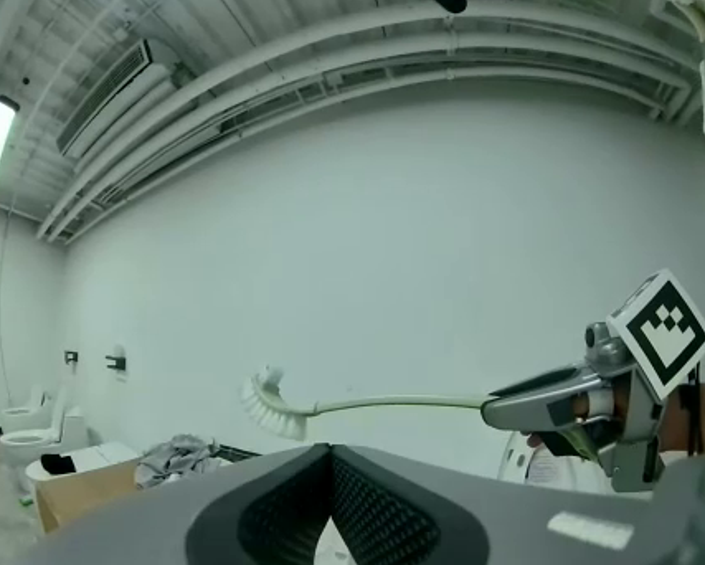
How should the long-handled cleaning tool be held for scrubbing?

It should be gripped firmly near the end of its handle, with the bristles directed away from the user.

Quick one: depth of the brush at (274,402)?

Approximately 0.273 meters.

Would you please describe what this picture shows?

A gripper bearing a black-and-white square marker holds a white long-handled brush in a pale room with toilets on the left and pipes along the ceiling.

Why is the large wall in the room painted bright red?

The wall is not red; it is pale.

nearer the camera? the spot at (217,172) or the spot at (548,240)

The spot at (548,240) is in front.

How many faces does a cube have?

Six faces

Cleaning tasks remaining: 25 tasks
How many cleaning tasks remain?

25 tasks

